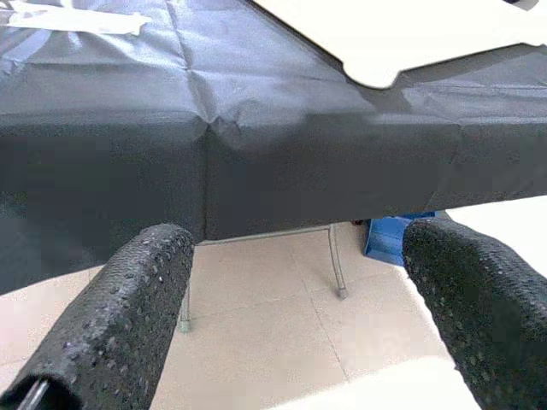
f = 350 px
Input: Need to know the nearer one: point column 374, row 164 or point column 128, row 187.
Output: Point column 128, row 187.
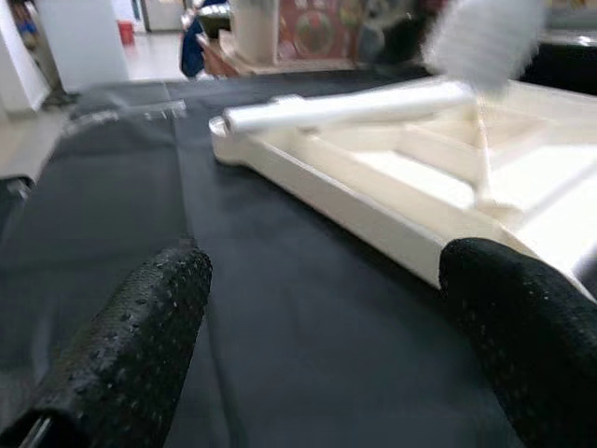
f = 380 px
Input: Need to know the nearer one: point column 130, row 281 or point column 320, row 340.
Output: Point column 130, row 281.
